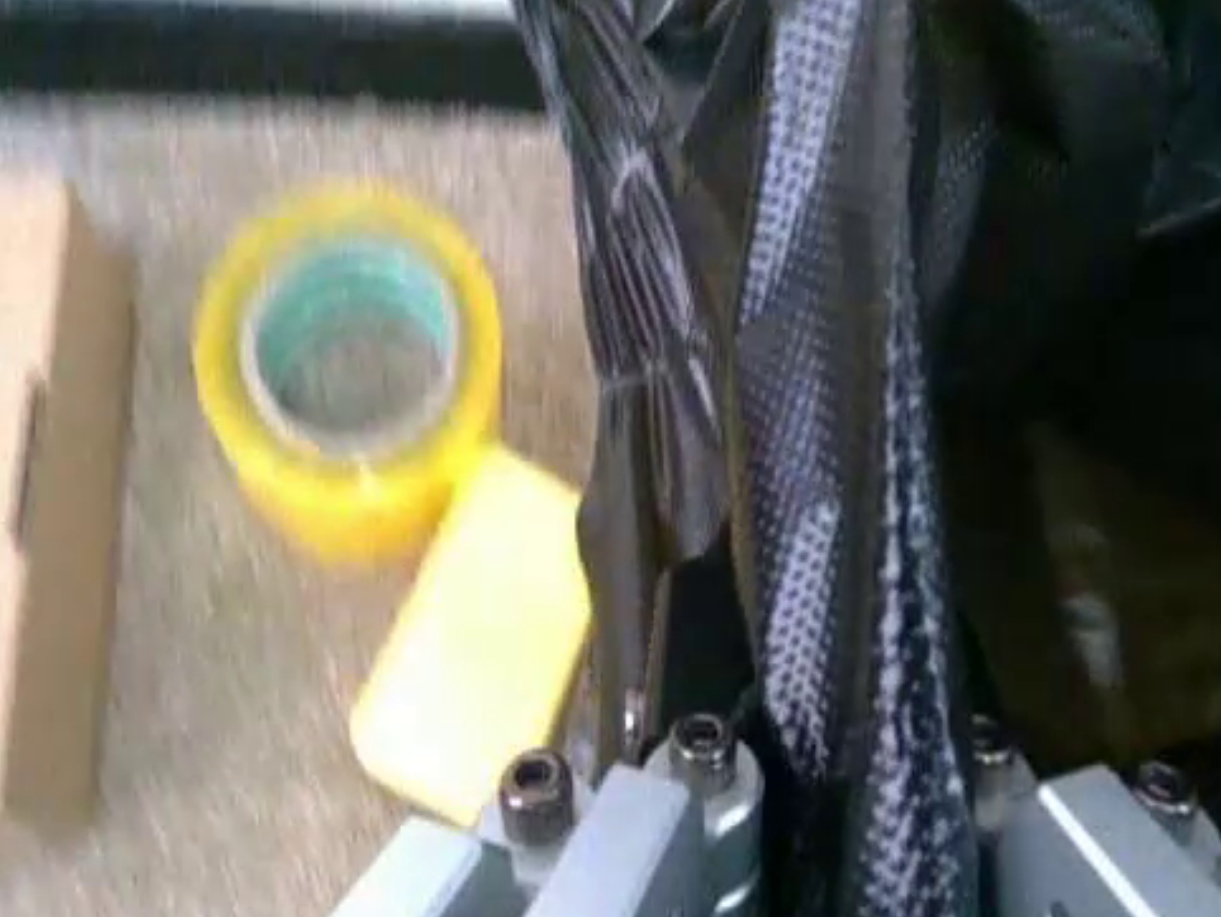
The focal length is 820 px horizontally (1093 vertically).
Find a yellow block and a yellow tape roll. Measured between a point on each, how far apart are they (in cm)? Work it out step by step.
Yellow block: pixel (474, 657), depth ~ 31.4 cm
Yellow tape roll: pixel (350, 383), depth ~ 37.2 cm
Gap across the image ~ 11.5 cm
Depth gap = 37.2 - 31.4 = 5.8 cm
Total distance = sqrt(gap across the image**2 + depth gap**2) = sqrt(11.5**2 + 5.8**2) = 12.9 cm
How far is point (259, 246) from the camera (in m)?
0.340
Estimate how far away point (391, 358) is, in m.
0.381
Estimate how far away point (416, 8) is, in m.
0.400
